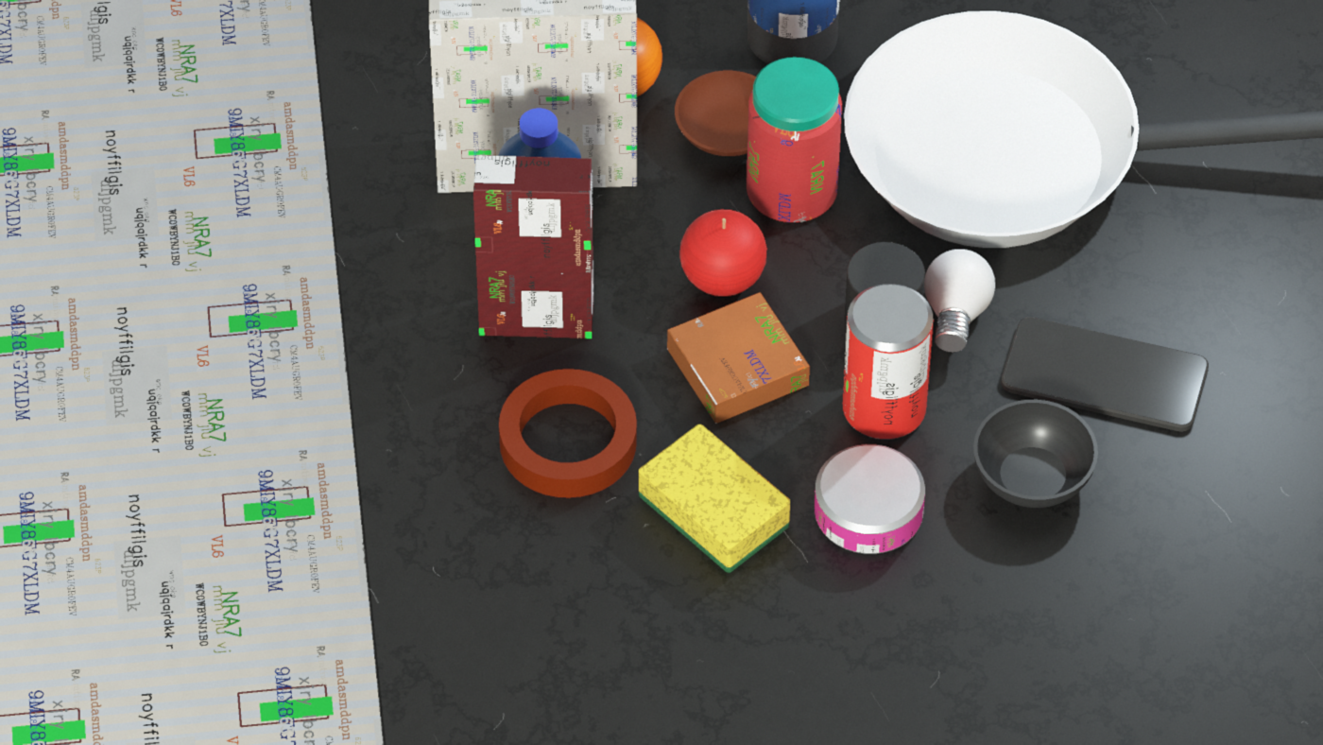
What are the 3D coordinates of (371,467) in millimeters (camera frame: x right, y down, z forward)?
(-227, 74, 3854)

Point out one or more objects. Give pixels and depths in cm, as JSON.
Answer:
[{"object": "can", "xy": [869, 498], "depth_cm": 379.4}, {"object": "box", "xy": [534, 246], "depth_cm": 384.0}]

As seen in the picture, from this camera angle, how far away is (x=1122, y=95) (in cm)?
403.6

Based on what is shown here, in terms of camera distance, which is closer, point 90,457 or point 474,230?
point 474,230

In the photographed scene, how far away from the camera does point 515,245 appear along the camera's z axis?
3.840m

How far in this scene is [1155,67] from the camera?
4107mm

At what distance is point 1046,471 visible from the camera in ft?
12.628

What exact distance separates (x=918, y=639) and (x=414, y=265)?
538 mm

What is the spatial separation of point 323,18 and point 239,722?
85.1 centimetres

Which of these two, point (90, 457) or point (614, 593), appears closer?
point (614, 593)

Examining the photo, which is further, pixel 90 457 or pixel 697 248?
pixel 90 457

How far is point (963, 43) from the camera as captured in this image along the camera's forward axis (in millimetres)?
4091

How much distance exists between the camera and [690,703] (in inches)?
146.49

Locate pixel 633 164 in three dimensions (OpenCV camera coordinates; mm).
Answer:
(-23, -169, 4005)

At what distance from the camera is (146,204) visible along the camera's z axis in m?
5.081

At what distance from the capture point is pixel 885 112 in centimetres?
406.9

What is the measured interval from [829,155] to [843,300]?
0.117m

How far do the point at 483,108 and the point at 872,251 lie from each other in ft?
1.093
